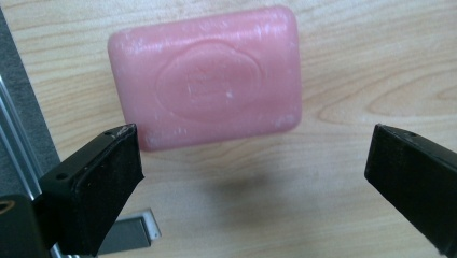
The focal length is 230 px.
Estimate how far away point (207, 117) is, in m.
0.100
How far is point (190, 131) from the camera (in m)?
0.102
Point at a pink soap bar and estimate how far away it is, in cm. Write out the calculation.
Pixel: (207, 70)
Endpoints: (119, 93), (299, 66)
Apparent span = sqrt((299 - 119)^2 + (93 - 66)^2) = 182 px
Physical span ≈ 7.7 cm
Distance = focal length * physical span / apparent span = 230 * 7.7 / 182 = 9.7 cm
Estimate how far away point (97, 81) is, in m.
0.121
